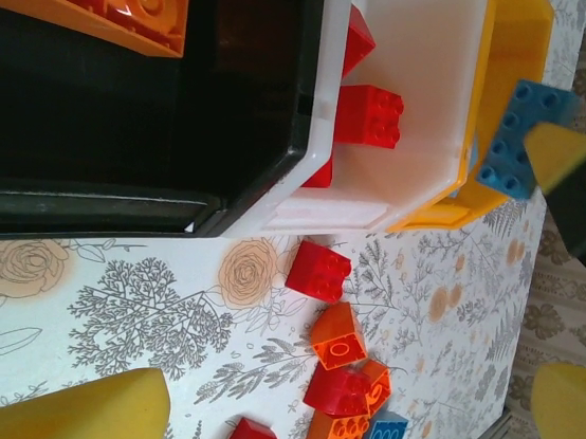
- Moving sideways at a steady speed, the yellow bin at (520, 15) would exit the picture slowest by heading which way, right or left?
- left
- Would the yellow bin at (520, 15) be cut away before the middle if you cropped the photo bit by bit from its left side?
- no
